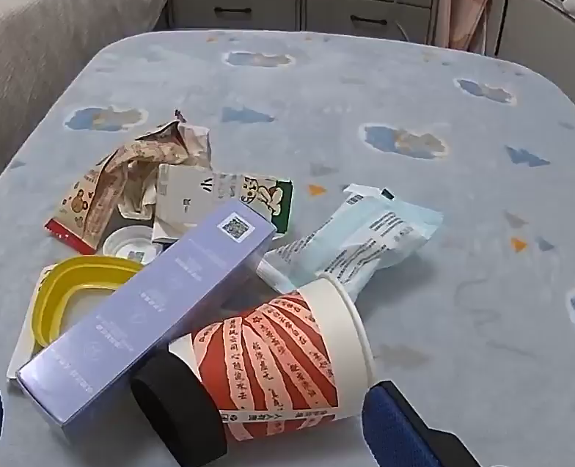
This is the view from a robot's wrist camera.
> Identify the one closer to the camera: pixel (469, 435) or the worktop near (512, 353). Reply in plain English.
Between the worktop near (512, 353) and pixel (469, 435), the nearer to the camera turns out to be pixel (469, 435).
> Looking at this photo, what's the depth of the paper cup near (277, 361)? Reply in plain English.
Looking through the camera, the paper cup near (277, 361) is about 178 mm away.
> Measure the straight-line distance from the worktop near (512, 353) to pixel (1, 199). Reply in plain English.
The Euclidean distance from the worktop near (512, 353) to pixel (1, 199) measures 403 mm.
